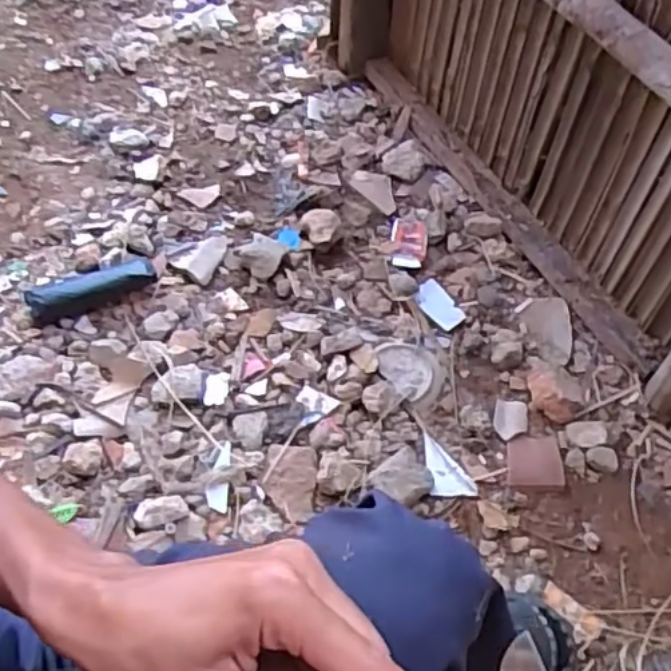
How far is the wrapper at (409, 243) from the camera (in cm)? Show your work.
Endpoints: (408, 217), (408, 269)
Actual span: about 9.7 cm
Span in pixels = 269 - 217 = 52 px
Focal length: about 740 px
Distance = focal length * actual span / span in pixels = 740 * 9.7 / 52 = 138.0 cm
